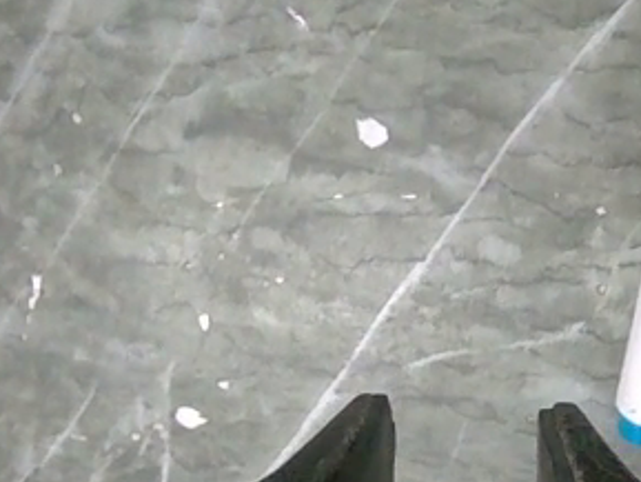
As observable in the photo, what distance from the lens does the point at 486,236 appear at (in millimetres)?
223

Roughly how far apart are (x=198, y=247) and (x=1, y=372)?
75mm

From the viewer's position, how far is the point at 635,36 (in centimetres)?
19.9

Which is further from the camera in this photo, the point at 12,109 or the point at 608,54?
the point at 12,109

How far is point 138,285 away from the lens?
261mm

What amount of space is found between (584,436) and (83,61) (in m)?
0.172

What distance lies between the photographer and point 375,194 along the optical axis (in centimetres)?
23.0

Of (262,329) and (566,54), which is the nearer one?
(566,54)

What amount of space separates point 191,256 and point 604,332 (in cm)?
10.5

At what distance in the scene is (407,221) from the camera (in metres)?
0.229

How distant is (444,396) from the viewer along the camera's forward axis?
0.238 m

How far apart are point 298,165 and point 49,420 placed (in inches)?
4.28

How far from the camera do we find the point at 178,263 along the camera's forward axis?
0.254m

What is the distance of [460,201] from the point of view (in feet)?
0.730

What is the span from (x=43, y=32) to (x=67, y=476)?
12.3 centimetres

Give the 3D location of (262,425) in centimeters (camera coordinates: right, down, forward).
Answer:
(-1.4, 4.9, 25.9)

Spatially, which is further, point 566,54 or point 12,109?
point 12,109

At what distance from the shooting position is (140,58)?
0.243 meters

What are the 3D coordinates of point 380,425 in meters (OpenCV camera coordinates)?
(0.008, 0.025, 0.131)

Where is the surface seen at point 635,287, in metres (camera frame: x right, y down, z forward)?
(0.072, 0.010, 0.213)

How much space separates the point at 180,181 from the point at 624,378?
0.118 metres
